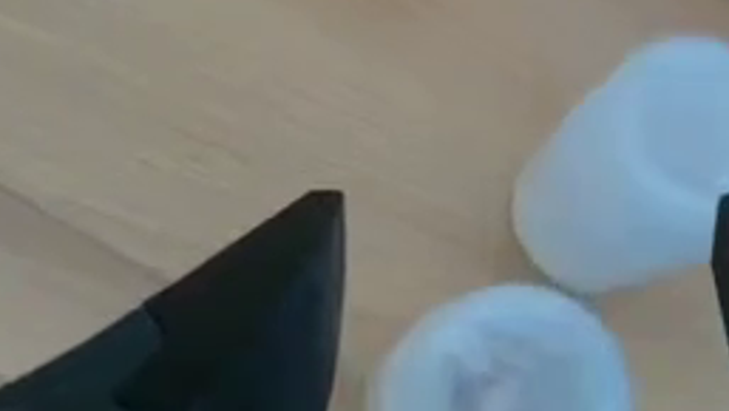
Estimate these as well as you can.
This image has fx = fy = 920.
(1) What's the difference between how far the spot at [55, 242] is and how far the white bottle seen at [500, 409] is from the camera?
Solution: Approx. 20.7 cm
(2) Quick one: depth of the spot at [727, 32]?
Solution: Approx. 20.4 cm
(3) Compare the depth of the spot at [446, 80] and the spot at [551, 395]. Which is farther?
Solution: The spot at [446, 80]
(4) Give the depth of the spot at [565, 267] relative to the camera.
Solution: Approx. 17.9 cm
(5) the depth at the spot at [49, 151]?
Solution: Approx. 19.0 cm
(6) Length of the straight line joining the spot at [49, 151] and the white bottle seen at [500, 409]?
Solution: Approx. 11.1 cm
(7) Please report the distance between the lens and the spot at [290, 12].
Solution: Approx. 19.9 cm
